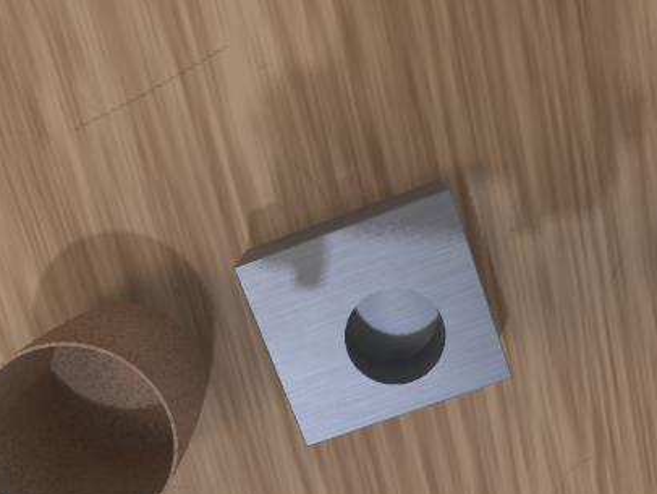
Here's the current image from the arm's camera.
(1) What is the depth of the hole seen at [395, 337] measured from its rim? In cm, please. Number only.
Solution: 2.5
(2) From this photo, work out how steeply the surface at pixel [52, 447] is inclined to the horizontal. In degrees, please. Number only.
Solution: 87
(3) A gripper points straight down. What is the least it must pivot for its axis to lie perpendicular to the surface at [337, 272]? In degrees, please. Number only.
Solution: 0
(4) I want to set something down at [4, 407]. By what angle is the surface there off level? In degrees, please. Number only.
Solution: 89
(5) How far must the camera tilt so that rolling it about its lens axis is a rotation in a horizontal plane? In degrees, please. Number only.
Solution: 10
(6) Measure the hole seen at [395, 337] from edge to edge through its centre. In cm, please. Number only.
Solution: 3.2
